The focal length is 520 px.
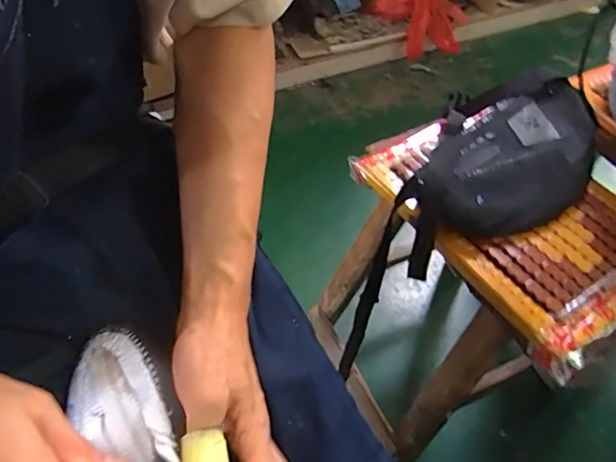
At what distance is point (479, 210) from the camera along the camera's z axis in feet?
2.10

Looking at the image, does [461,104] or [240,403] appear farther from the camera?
[461,104]

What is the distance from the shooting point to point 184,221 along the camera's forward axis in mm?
384

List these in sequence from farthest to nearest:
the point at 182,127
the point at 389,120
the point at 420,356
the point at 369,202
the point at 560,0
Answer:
the point at 560,0 > the point at 389,120 > the point at 369,202 > the point at 420,356 > the point at 182,127

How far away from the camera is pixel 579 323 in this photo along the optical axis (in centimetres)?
58.8

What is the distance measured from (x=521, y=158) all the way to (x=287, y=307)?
0.39 meters

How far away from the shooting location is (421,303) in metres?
1.12

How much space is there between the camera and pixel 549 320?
58.9 centimetres

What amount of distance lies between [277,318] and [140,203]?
0.14 metres

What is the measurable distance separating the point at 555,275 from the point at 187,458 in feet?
1.61

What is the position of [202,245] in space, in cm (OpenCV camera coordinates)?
(-7.7, 1.1, 36.5)

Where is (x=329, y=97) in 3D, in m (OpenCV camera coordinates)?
(0.060, -0.404, 1.576)

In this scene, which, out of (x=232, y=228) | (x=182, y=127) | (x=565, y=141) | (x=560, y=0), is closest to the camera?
(x=232, y=228)

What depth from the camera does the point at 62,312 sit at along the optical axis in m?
0.36

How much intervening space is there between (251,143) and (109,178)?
113 millimetres

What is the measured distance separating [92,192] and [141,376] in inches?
5.53

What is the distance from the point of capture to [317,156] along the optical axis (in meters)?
1.42

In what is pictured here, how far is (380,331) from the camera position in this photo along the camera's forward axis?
105.7cm

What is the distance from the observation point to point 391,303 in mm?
1112

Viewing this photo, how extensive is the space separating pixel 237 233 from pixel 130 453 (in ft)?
0.53

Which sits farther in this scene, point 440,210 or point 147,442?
point 440,210

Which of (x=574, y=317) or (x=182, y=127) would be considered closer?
(x=182, y=127)

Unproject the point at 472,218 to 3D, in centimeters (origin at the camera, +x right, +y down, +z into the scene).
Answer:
(19.3, -1.5, 63.6)
